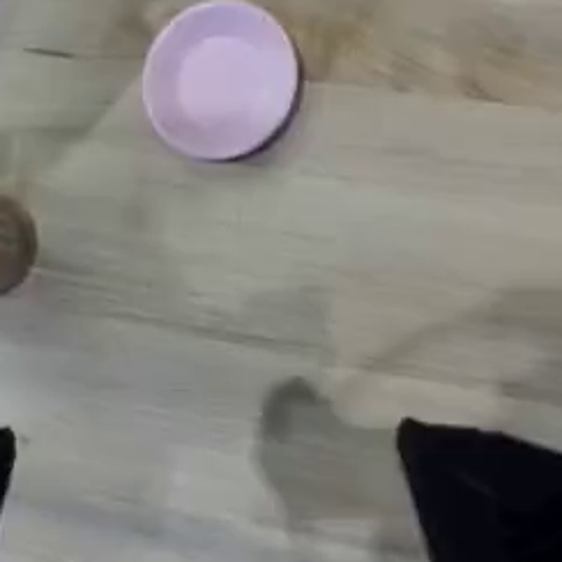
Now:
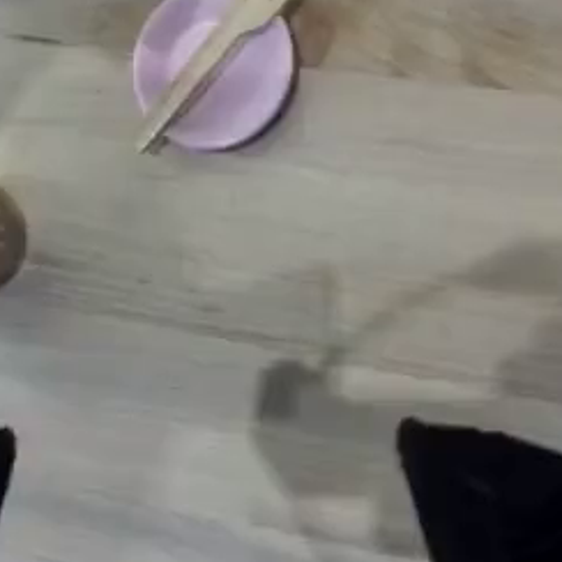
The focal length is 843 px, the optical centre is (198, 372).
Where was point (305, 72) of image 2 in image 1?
[309, 85]
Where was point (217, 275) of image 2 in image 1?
[222, 280]
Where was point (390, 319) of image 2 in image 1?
[390, 322]
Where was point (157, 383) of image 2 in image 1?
[162, 385]
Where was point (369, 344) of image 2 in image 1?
[370, 350]
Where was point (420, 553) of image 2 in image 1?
[420, 554]
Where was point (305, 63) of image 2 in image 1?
[309, 77]
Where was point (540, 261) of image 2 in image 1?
[535, 267]
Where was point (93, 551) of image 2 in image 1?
[96, 552]
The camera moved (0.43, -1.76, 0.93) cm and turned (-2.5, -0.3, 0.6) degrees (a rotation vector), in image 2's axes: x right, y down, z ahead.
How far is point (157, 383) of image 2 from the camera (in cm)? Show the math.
Match in image 1: (162, 385)
Lens distortion: small
Corrected for the turn = (162, 385) rotated by (2.5, 0.3, -0.6) degrees = (166, 349)
Shift in y = 349 − 383 = -34 px
Pixels from centre = 349 − 372 = -23 px
Depth = (focal length × move down − pixels from centre × move ahead) / shift = (843 × (-1.76) − (-23) × 0.93) / (-34) = (-1483.68 − (-21.39)) / (-34) = -1462.29 / (-34) = 43.0 cm
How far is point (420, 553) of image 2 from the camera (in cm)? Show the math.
Match in image 1: (420, 554)
Lens distortion: small
Corrected for the turn = (420, 554) rotated by (2.5, 0.3, -0.6) degrees = (425, 514)
Shift in y = 514 − 553 = -39 px
Pixels from centre = 514 − 372 = 142 px
Depth = (focal length × move down − pixels from centre × move ahead) / shift = (843 × (-1.76) − 142 × 0.93) / (-39) = (-1483.68 − 132.06) / (-39) = -1615.74 / (-39) = 41.4 cm
